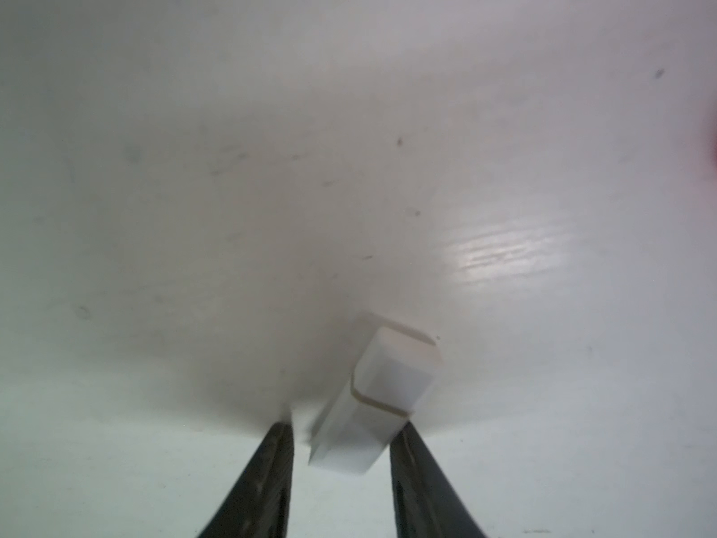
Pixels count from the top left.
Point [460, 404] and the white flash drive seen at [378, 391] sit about 2.4 cm from each other.
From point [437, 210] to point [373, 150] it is 1.6 cm.
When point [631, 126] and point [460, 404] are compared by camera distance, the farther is point [460, 404].
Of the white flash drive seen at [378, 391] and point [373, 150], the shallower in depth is point [373, 150].
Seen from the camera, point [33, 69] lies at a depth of 4.6 cm.
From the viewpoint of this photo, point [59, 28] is 4.3 cm away.
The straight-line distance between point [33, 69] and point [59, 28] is 0.9 cm.
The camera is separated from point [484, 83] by 4.6 cm.
